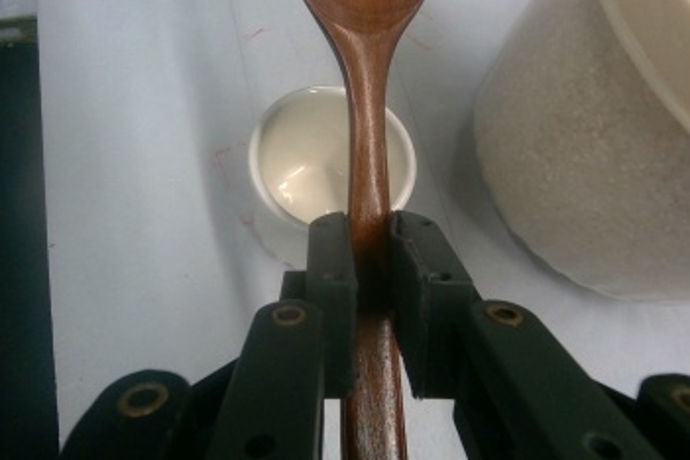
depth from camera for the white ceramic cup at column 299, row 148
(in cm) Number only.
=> 19.8
